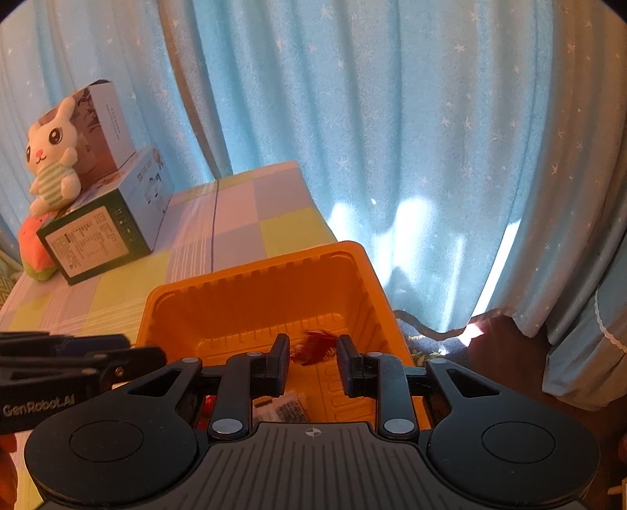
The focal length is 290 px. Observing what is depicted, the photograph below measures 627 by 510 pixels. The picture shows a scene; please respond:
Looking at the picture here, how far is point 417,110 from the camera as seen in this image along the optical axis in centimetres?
54.8

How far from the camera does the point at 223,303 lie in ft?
0.903

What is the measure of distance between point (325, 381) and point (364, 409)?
0.043 metres

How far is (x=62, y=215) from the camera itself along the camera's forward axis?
1.119ft

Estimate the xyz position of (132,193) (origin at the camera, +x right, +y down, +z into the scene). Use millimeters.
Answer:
(-287, -125, 397)

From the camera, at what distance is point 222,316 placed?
0.924 feet

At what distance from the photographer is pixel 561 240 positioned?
679 mm

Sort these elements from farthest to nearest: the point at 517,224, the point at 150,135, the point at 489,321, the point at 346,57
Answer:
the point at 489,321, the point at 517,224, the point at 150,135, the point at 346,57

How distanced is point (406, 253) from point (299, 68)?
0.571 metres

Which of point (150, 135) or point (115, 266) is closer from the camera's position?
point (115, 266)

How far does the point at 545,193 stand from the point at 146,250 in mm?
991

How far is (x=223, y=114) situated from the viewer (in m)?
0.573

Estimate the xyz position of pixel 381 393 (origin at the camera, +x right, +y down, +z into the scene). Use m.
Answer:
(0.018, 0.032, 0.072)

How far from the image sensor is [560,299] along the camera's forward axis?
812mm

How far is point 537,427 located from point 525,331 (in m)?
1.237

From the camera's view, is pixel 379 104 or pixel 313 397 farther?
pixel 379 104

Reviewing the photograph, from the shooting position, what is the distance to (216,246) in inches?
16.23
